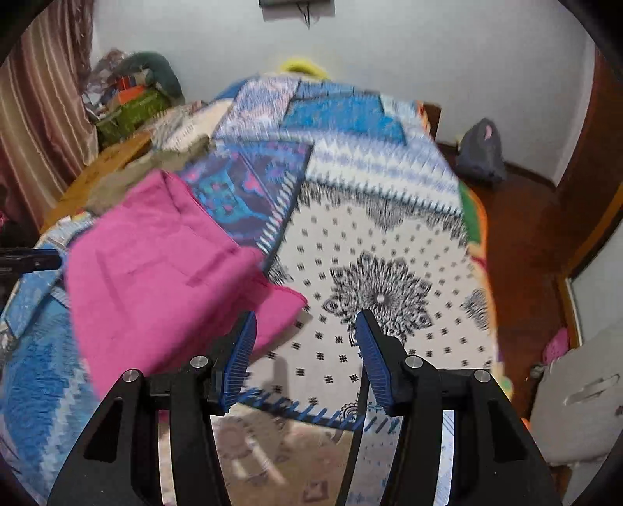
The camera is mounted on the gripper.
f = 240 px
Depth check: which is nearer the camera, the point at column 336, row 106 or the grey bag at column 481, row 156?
The point at column 336, row 106.
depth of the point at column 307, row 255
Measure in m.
Roughly 0.246 metres.
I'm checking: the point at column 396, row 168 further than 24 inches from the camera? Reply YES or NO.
NO.
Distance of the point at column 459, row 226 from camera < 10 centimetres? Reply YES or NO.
NO.
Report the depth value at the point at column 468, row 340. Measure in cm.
Roughly 18.0 centimetres.
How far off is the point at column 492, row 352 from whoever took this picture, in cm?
Roughly 16.8 centimetres.
